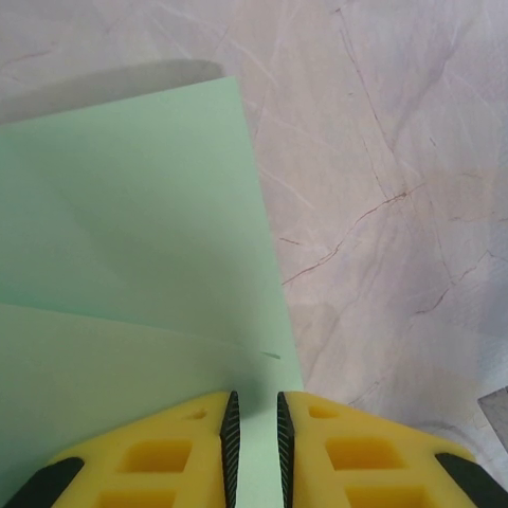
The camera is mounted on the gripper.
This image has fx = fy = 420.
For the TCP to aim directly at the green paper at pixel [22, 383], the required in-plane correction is 0.037 metres to the left and 0.026 metres up.
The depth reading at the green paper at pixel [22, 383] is 0.064 metres.
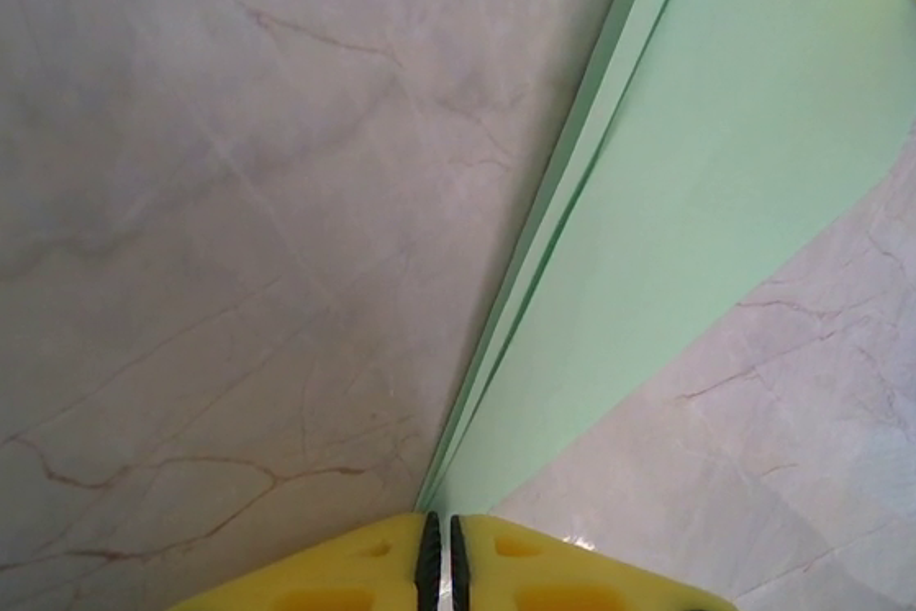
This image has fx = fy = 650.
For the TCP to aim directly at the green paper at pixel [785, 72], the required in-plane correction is 0.060 metres to the right and 0.060 metres up.
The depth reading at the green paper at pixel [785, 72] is 0.111 metres.
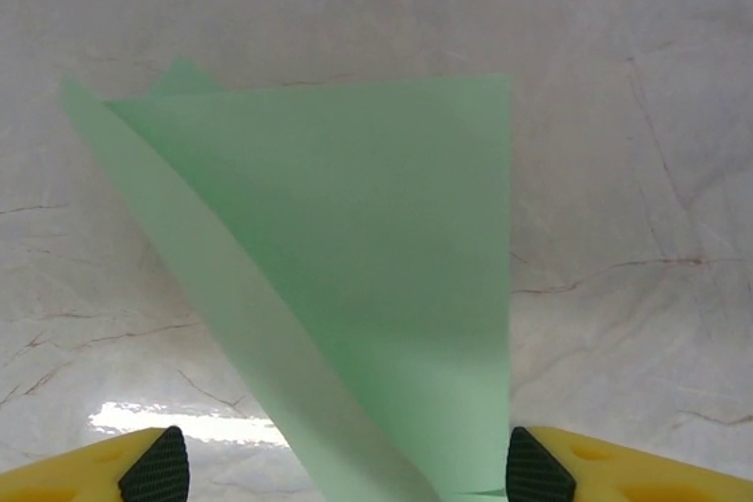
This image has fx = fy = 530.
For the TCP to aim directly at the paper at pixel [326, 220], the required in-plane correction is 0.004 metres to the left and 0.024 metres up.
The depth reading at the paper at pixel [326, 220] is 0.128 metres.
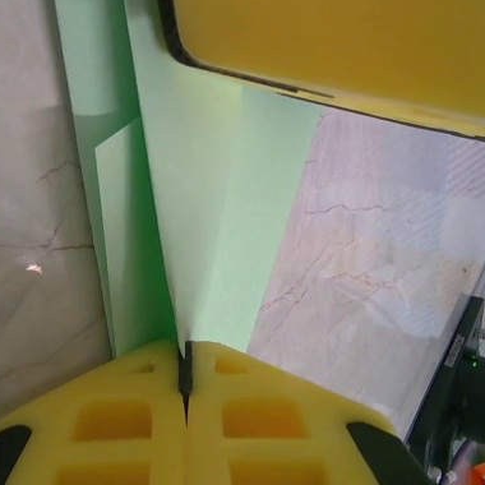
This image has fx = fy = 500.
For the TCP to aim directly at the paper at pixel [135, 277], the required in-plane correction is 0.009 metres to the left and 0.020 metres up.
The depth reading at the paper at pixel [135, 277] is 0.086 metres.
